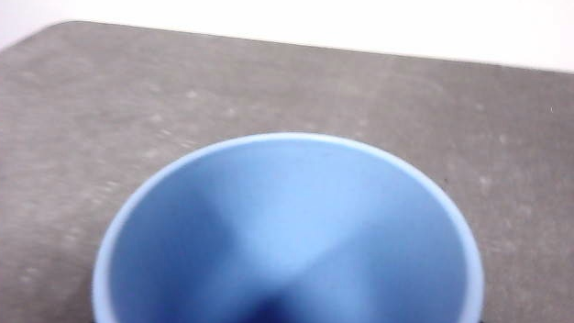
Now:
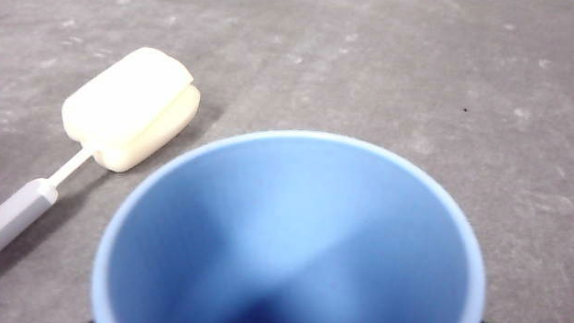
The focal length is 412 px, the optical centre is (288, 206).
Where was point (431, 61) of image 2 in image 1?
[422, 140]
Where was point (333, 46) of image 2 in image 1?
[351, 130]
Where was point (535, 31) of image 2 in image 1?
[499, 110]
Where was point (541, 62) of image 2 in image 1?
[501, 138]
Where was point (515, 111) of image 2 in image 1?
[480, 179]
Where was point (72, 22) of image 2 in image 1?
[159, 117]
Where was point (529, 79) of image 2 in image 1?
[492, 152]
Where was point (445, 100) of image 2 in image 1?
[432, 172]
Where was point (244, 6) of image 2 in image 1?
[282, 97]
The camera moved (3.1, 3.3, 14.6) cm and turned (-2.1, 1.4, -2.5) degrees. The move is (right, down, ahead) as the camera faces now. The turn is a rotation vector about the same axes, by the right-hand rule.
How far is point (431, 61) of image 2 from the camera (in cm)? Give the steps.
In image 1: (422, 140)
Lens distortion: small
Corrected for the turn = (422, 140) rotated by (2.1, -1.4, 2.5) degrees = (415, 131)
Parallax in y = 131 - 61 = 70 px
Pixels from centre = 131 - 206 = -75 px
Depth = (focal length * move down - pixels from centre * move ahead) / parallax = (412 * 3.3 - (-75) * 14.6) / 70 = (1359.6 - (-1095)) / 70 = 2454.6 / 70 = 35.1 cm
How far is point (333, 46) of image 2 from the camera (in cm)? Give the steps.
In image 1: (351, 130)
Lens distortion: small
Corrected for the turn = (351, 130) rotated by (2.1, -1.4, 2.5) degrees = (345, 117)
Parallax in y = 117 - 46 = 71 px
Pixels from centre = 117 - 206 = -89 px
Depth = (focal length * move down - pixels from centre * move ahead) / parallax = (412 * 3.3 - (-89) * 14.6) / 71 = (1359.6 - (-1299.4)) / 71 = 2659 / 71 = 37.5 cm
